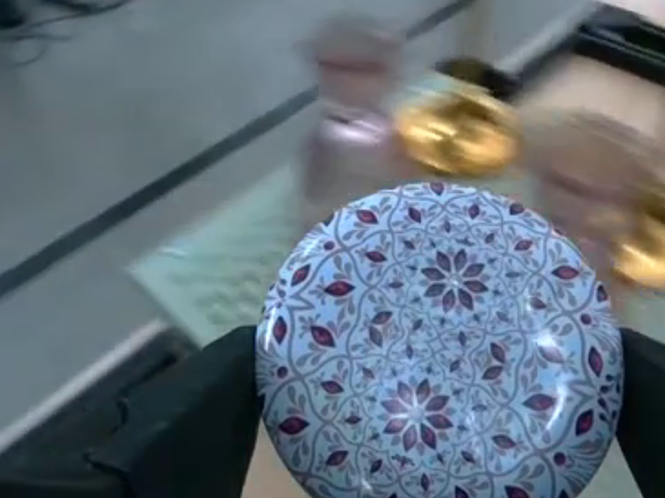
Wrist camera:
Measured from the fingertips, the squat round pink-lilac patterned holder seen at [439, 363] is 15 mm away.
